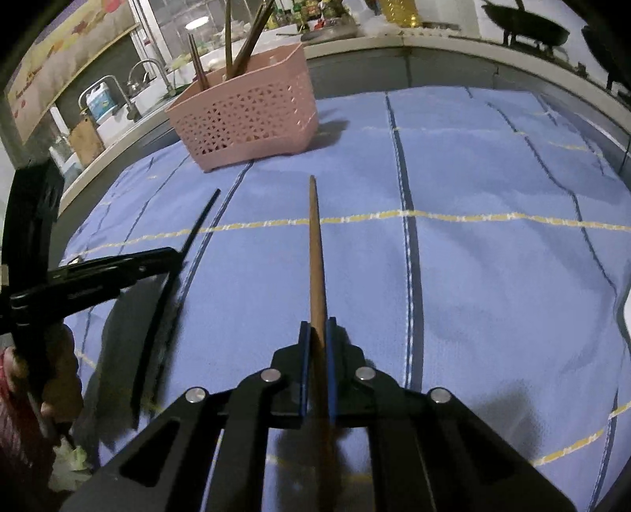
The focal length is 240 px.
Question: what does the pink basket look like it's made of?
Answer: plastic

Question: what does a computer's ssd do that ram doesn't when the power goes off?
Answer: keeps its data

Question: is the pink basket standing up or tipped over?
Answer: it's standing upright.

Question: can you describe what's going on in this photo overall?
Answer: a black gripper is holding a thin brown stick over a surface covered with a light blue checked cloth. a pink basket with more sticks in it sits towards the back, and another black gripper is partly visible on the left. behind it all there's a kitchen counter with a sink and some pans.

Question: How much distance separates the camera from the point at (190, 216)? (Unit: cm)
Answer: 22.6

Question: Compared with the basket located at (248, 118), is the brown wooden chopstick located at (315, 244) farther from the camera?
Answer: no

